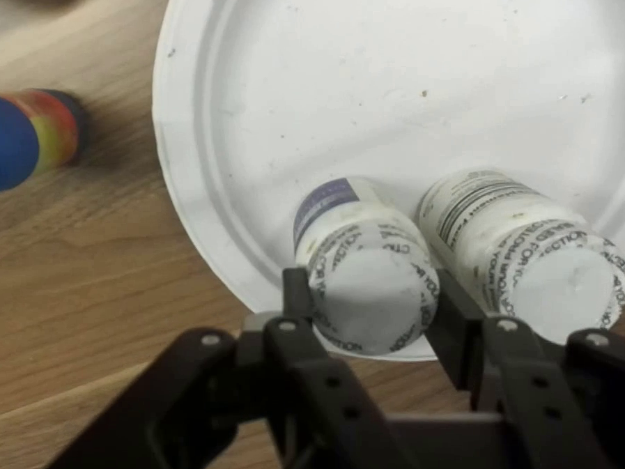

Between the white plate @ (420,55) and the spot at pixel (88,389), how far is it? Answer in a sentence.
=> distance from the spot at pixel (88,389) to the white plate @ (420,55) is roughly 0.229 m
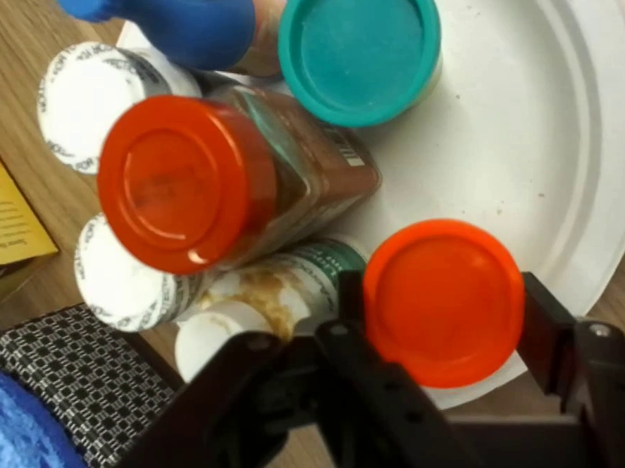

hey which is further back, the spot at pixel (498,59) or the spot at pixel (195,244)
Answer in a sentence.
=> Comparing the spot at pixel (195,244) and the spot at pixel (498,59), the more distant object is the spot at pixel (498,59).
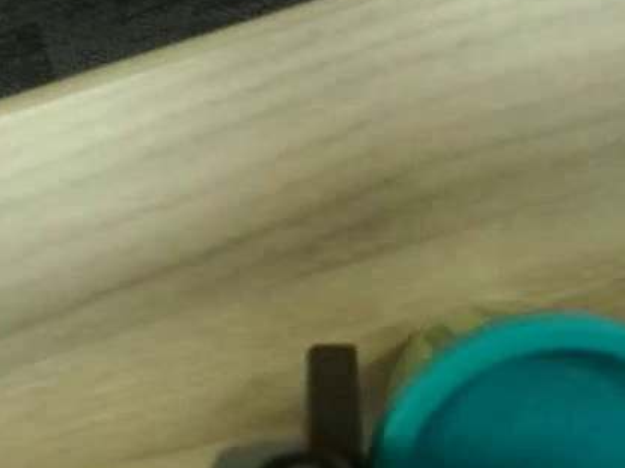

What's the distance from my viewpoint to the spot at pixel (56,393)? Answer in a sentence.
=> Seen from the camera, the spot at pixel (56,393) lies at a depth of 0.193 m.
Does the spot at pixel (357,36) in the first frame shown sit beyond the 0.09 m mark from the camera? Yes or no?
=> yes
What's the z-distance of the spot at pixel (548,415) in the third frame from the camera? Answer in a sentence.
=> The spot at pixel (548,415) in the third frame lies at roughly 0.144 m from the camera.
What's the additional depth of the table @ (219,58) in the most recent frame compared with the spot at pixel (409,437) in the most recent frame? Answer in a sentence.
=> Subtracting the depth of the spot at pixel (409,437) in the most recent frame from that of the table @ (219,58) in the most recent frame gives 0.041 m.
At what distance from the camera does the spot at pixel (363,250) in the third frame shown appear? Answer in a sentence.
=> The spot at pixel (363,250) in the third frame shown appears at a camera distance of 0.190 m.
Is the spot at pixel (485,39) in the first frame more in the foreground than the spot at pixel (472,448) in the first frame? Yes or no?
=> no
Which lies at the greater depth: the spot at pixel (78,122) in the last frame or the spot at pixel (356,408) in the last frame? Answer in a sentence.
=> From the camera's viewpoint, the farther of the spot at pixel (78,122) in the last frame and the spot at pixel (356,408) in the last frame is the spot at pixel (78,122) in the last frame.
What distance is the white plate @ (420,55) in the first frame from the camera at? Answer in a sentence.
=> The depth at the white plate @ (420,55) in the first frame is 0.215 m.
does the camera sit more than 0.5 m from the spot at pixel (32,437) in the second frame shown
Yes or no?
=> no
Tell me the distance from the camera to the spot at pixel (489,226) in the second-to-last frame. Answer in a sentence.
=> Looking through the camera, the spot at pixel (489,226) in the second-to-last frame is about 0.202 m away.
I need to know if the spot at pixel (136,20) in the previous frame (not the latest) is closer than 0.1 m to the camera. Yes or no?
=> no
